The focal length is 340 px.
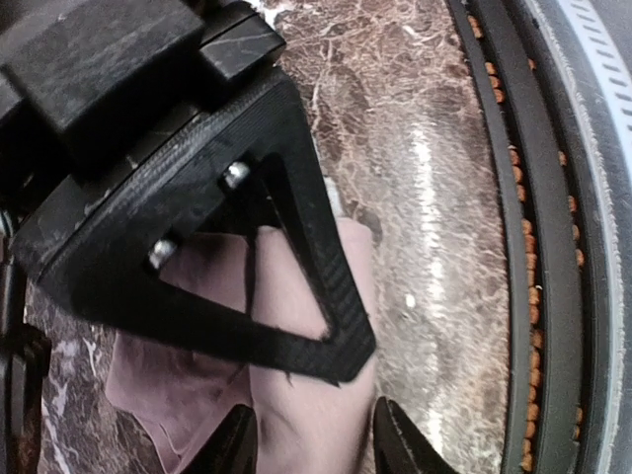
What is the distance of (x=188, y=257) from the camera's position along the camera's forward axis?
0.355ft

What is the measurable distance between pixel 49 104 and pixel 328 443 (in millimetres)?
97

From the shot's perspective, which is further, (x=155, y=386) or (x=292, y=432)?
(x=155, y=386)

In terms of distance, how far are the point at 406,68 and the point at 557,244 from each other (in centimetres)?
10.5

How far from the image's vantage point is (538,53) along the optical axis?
0.139 metres

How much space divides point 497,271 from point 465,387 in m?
0.047

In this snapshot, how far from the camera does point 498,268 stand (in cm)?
12.0

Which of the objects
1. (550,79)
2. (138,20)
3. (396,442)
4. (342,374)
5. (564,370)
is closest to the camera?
(138,20)

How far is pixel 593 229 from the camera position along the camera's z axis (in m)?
0.118

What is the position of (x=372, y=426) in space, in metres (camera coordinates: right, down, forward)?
(0.016, 0.046, 0.074)

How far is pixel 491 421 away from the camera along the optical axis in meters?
0.108

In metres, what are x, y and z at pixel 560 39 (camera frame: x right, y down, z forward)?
(0.149, -0.116, 0.136)

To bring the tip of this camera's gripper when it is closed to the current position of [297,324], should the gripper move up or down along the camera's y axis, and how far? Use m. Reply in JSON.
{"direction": "up", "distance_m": 0.033}

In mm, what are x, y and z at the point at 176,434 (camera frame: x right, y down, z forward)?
(-53, 79, 113)

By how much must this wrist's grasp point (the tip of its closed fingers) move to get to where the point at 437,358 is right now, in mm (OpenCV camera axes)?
(47, -9, 23)

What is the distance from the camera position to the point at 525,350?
113mm

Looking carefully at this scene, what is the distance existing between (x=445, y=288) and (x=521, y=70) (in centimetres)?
12.3

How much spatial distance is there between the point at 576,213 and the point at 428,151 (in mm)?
80

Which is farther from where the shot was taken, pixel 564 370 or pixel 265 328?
pixel 564 370

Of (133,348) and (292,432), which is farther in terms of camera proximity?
(133,348)

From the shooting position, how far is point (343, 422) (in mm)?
85

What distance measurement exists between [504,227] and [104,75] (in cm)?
14.0

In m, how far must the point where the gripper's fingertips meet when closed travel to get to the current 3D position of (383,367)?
0.036

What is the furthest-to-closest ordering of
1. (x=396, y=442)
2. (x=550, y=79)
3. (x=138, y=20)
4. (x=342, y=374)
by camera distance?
(x=550, y=79), (x=342, y=374), (x=396, y=442), (x=138, y=20)

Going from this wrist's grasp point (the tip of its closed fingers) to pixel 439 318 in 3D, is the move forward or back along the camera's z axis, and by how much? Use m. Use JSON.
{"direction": "forward", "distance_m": 0.026}

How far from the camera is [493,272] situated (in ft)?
0.395

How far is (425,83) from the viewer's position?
139 mm
